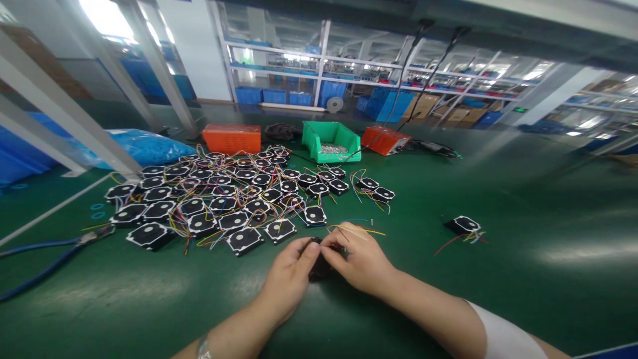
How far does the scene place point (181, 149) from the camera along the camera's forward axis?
472 millimetres

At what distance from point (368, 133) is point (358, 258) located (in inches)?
25.53

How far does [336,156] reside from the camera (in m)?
0.513

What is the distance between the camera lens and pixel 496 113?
20.350 ft

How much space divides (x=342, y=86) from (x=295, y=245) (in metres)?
5.009

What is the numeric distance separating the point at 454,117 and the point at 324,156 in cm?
706.0

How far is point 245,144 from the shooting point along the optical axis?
1.693 feet

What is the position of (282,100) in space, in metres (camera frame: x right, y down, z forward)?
(-0.767, -2.769, 4.166)

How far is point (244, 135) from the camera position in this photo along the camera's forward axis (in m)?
0.492

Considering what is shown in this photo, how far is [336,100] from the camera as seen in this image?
12.803ft

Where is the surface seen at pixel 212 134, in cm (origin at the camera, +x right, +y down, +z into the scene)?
(-29.6, -18.1, 46.9)

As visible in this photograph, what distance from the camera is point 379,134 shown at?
0.647 meters

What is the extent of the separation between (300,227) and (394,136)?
568 mm

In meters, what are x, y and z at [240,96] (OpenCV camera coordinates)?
(-1.872, -2.923, 4.167)

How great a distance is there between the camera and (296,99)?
13.728 feet

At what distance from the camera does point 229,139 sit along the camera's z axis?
49.3 centimetres

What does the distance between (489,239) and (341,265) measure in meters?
0.389

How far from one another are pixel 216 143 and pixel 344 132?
448 millimetres
